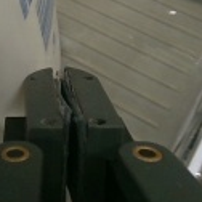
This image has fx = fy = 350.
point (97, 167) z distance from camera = 3.1 inches
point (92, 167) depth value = 3.1 inches
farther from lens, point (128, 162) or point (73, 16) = Point (73, 16)
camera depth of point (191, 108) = 6.6 inches
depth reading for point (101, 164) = 3.1 inches
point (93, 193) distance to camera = 3.1 inches
